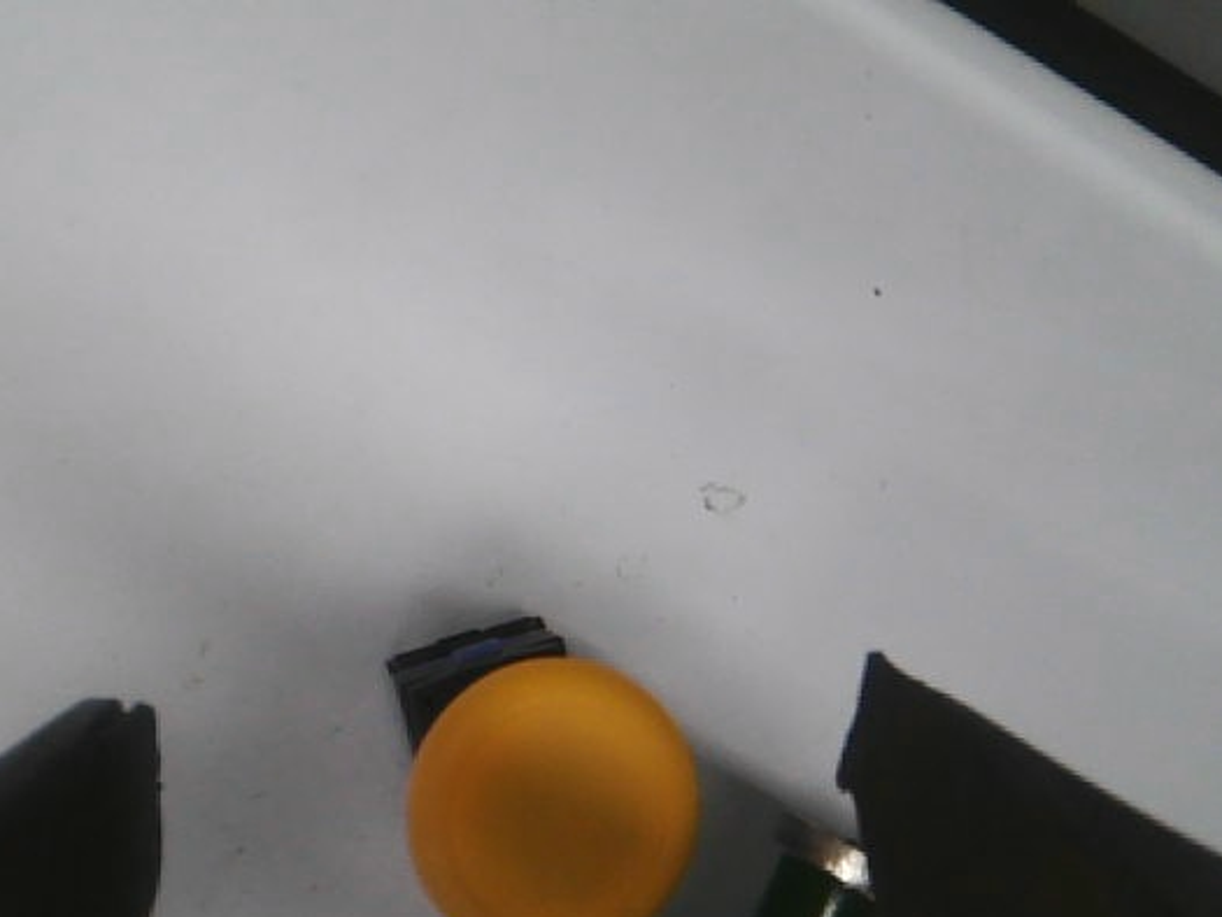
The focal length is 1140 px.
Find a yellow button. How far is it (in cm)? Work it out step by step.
Position in the image: (552, 780)
Edge pixels: (408, 809), (697, 809)
Size in pixels = 697 - 408 = 289 px
True size: about 3.8 cm
Distance = focal length * true size / size in pixels = 1140 * 3.8 / 289 = 15.0 cm
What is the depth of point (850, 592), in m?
0.237
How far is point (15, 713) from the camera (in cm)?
20.8
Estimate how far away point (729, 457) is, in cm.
23.4
